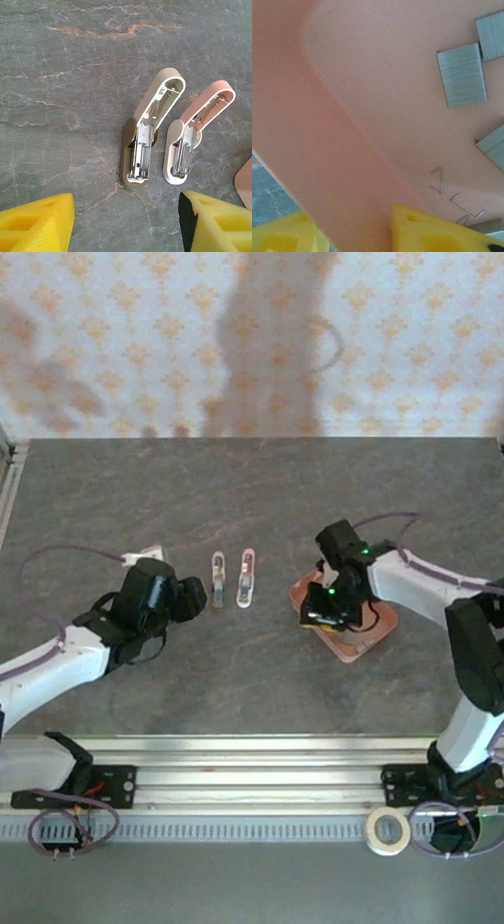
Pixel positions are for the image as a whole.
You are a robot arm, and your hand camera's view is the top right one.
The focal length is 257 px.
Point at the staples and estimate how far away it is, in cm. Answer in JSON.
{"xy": [461, 75], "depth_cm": 8.2}
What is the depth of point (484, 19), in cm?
7.2
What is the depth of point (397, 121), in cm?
10.0
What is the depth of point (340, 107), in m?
0.104
